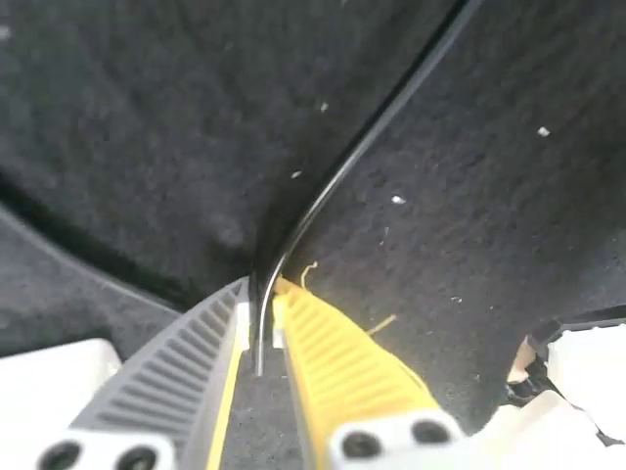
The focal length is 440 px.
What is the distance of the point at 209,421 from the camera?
0.086m

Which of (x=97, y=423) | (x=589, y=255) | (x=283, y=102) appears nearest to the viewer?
(x=97, y=423)

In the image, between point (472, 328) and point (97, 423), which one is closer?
point (97, 423)

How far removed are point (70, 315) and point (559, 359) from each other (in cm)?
18.0

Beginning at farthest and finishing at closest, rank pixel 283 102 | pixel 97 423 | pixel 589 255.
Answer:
pixel 589 255 → pixel 283 102 → pixel 97 423

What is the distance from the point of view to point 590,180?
131 mm

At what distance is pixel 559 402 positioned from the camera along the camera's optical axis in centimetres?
19.4

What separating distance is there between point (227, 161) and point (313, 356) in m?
0.048

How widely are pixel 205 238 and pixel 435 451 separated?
71 millimetres

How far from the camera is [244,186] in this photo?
0.108m

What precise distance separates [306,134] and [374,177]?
0.023m

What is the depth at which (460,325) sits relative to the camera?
15.7cm

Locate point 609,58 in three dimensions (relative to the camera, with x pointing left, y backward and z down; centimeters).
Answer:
(-7.6, -11.0, -4.2)

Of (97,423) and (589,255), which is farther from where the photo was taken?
(589,255)

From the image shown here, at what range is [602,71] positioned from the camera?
0.112 meters

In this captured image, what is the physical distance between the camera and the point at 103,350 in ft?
0.399

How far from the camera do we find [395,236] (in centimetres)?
12.8

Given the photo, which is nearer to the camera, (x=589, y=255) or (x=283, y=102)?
(x=283, y=102)

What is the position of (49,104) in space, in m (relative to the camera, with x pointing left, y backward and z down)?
(0.050, -0.089, -0.025)

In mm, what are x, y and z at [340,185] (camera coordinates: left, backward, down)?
(-10, -114, -11)

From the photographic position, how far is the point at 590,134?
0.122 m
